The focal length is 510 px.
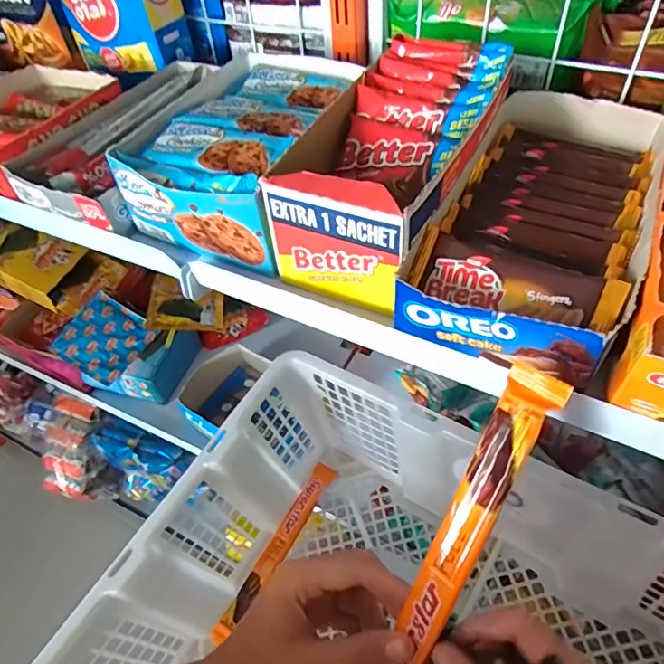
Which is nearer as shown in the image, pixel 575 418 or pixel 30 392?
pixel 575 418

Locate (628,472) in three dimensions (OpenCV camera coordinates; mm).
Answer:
(332, 158, 570)

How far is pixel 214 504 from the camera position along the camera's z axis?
473 millimetres

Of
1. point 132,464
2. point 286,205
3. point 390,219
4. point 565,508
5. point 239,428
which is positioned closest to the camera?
point 390,219

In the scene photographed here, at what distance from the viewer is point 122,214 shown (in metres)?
0.412

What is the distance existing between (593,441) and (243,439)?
43.8 cm

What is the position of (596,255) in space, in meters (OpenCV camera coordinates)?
(0.170, -0.049, 0.327)

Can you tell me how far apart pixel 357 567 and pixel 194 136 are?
0.318 metres

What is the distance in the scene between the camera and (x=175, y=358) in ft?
2.616

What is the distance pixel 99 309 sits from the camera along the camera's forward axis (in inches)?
31.58

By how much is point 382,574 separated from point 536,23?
0.451 m

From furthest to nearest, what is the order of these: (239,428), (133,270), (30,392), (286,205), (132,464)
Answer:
1. (30,392)
2. (132,464)
3. (133,270)
4. (239,428)
5. (286,205)

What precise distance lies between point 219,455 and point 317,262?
20.9 cm

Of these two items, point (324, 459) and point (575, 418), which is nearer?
point (575, 418)

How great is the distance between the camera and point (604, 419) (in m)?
0.295

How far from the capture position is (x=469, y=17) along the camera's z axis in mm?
452

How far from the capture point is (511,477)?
0.243m

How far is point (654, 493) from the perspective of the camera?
1.787 feet

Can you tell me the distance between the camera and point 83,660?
1.316ft

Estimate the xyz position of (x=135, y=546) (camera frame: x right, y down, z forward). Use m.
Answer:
(-0.161, 0.176, 0.415)

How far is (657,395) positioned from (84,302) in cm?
81.4

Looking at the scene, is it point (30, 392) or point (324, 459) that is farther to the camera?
point (30, 392)
